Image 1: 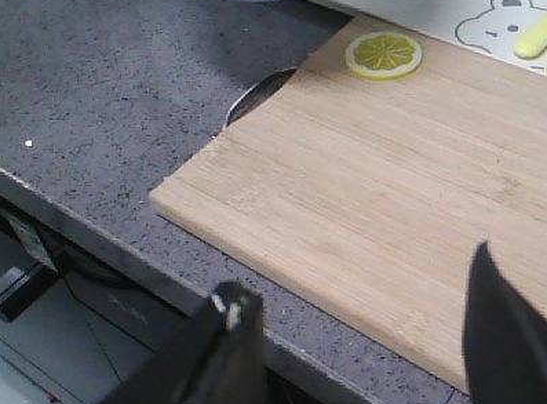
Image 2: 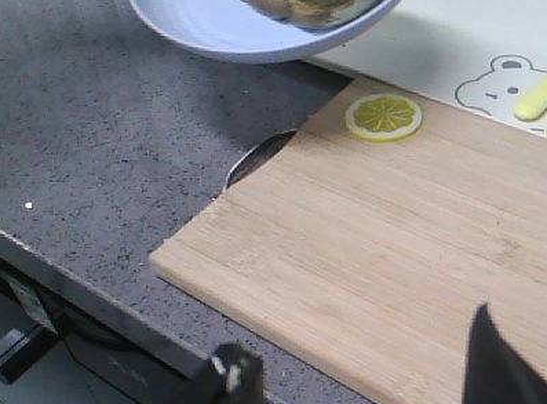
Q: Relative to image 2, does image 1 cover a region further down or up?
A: down
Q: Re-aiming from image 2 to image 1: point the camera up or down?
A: down
